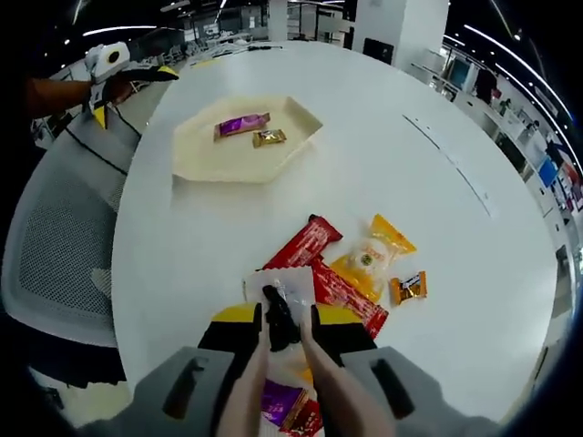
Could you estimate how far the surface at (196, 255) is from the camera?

About 17.2 centimetres.

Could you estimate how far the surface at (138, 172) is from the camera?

About 24.0 centimetres.

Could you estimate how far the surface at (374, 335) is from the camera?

About 12.7 centimetres.

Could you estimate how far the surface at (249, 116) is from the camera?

About 25.9 centimetres.

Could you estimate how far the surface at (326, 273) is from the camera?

About 15.2 centimetres.

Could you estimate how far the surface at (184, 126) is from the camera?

About 24.6 centimetres.

